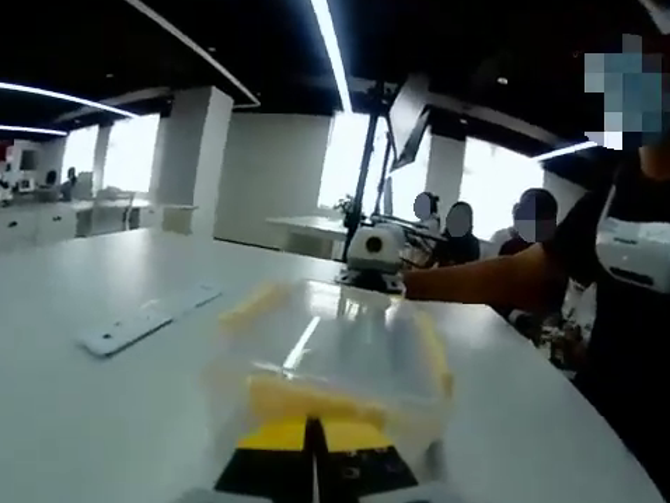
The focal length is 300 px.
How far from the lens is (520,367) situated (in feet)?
1.15

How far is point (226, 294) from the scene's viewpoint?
460 mm

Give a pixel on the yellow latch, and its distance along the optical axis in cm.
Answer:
(299, 401), 11.7 cm

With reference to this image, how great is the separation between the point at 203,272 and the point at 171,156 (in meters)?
4.41

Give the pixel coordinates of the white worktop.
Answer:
[25,422]

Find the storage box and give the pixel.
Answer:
(327, 367)

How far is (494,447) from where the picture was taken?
18.5 cm

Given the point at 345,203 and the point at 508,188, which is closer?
the point at 345,203

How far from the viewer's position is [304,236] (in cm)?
261.3

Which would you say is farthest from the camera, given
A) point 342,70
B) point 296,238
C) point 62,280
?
point 342,70

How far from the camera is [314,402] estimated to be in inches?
4.61

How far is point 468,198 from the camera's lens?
4.89 meters

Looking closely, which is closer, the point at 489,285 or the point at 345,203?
the point at 489,285

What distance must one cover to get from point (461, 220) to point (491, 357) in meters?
1.83

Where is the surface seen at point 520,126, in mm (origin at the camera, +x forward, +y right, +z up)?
(3686, 2948, 2026)

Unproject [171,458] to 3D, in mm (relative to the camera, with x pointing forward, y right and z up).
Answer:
(130, -101, -129)

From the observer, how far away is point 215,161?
4421 millimetres

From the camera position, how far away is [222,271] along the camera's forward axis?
1.949 feet

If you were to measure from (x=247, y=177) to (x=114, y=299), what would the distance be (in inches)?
206.70

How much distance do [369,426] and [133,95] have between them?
617.6 centimetres
